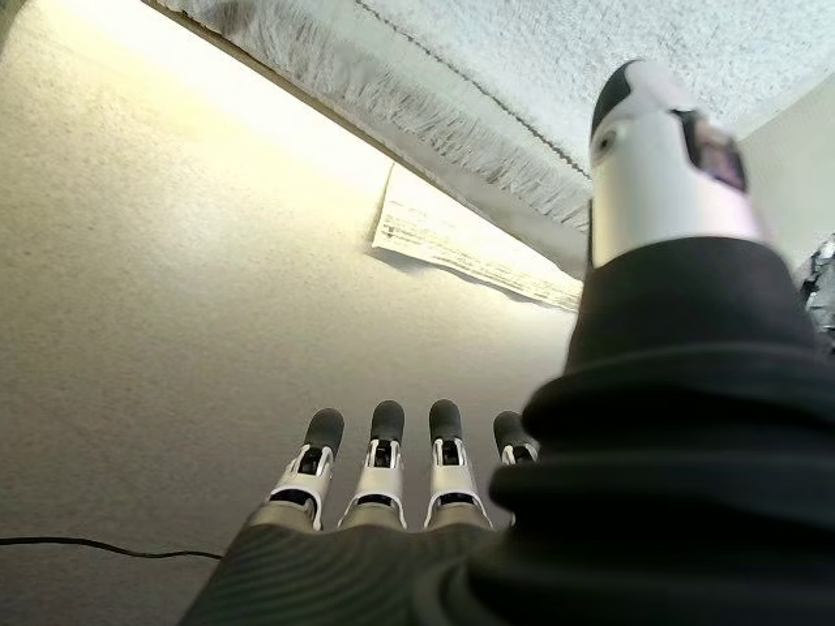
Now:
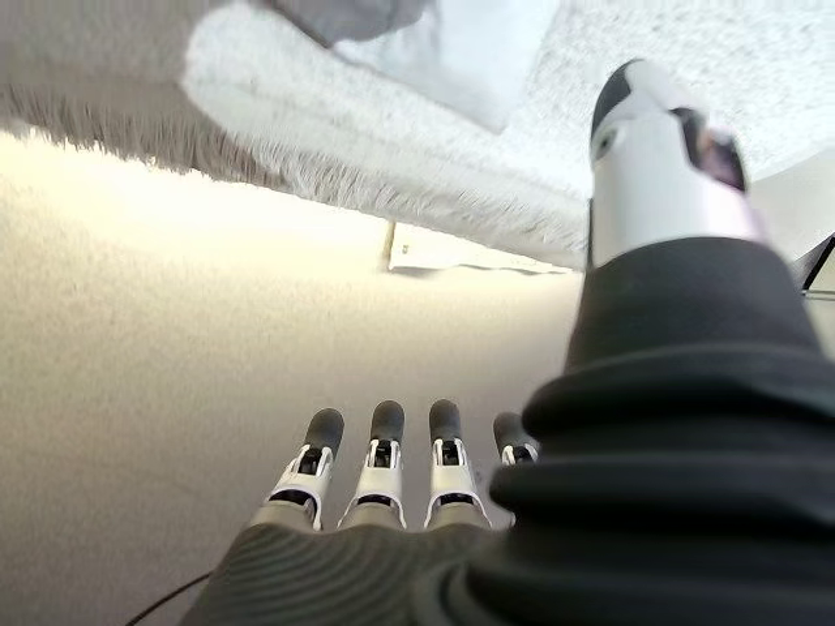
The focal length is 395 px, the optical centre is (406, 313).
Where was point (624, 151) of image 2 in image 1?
on the gripper
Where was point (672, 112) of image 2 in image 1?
on the gripper
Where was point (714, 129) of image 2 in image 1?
on the gripper
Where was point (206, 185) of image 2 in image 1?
[212, 121]
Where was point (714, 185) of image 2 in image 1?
on the gripper
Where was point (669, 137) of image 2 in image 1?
on the gripper
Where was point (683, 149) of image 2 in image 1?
on the gripper
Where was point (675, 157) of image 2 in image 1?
on the gripper
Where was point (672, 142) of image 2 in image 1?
on the gripper
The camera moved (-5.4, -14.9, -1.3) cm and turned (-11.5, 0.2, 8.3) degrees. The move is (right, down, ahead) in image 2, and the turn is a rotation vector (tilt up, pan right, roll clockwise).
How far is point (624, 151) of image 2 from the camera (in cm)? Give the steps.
In image 1: it moves with the camera, so can't triangulate
Depth: about 7.0 cm
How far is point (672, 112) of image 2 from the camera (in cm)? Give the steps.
In image 1: it moves with the camera, so can't triangulate
Depth: about 6.7 cm
